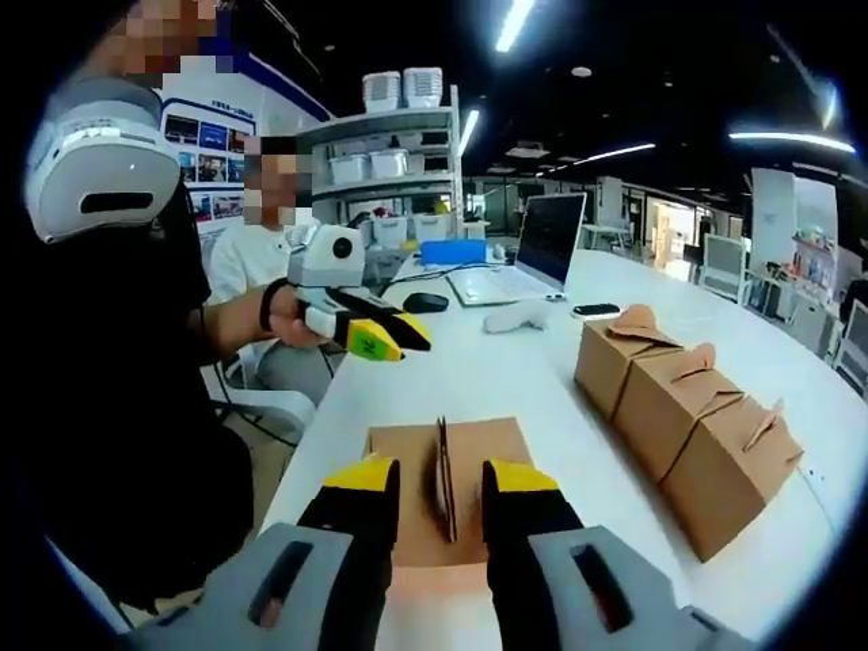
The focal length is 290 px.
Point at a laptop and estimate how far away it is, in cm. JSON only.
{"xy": [548, 238], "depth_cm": 70.1}
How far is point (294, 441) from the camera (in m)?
0.435
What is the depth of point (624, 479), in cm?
18.8
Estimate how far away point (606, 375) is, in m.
0.265
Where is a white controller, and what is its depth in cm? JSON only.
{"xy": [518, 319], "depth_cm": 49.1}
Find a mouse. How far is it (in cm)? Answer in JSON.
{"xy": [425, 301], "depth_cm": 60.9}
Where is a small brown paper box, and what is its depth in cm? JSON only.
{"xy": [448, 509], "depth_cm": 11.1}
